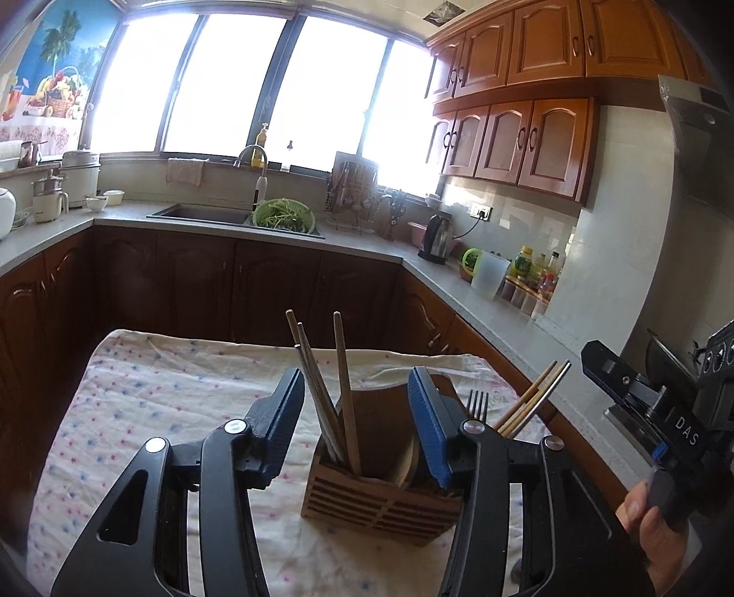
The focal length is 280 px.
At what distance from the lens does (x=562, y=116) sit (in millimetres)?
663

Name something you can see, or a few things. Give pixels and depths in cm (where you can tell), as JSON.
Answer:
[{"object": "sink", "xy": [202, 214]}, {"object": "kettle", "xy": [438, 239], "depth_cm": 130.9}, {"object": "metal handle", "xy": [549, 391], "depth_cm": 17.6}, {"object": "wooden slatted utensil holder", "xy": [381, 498], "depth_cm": 18.9}, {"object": "plastic jug", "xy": [489, 276], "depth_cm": 98.3}, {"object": "dotted cloth", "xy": [152, 391], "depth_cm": 31.2}]

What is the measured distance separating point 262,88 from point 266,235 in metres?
1.124

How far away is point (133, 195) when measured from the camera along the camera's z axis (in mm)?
1223

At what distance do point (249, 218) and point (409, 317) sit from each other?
88.2 centimetres

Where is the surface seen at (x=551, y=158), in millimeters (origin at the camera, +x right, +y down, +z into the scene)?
(733, -528, 754)

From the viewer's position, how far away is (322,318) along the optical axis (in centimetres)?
128.6

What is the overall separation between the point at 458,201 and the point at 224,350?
1.775 meters

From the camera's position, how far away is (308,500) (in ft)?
0.701

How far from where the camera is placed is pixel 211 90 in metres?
1.261

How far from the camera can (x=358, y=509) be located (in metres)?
0.203

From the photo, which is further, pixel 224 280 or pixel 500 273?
pixel 224 280

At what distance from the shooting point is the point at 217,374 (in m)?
0.390

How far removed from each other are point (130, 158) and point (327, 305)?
60.83 inches

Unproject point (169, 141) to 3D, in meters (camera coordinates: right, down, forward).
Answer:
(-1.189, -1.032, 1.328)

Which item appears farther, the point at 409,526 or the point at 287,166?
the point at 287,166

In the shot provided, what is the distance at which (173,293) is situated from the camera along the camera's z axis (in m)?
1.055

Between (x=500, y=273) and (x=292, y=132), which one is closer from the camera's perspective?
(x=500, y=273)
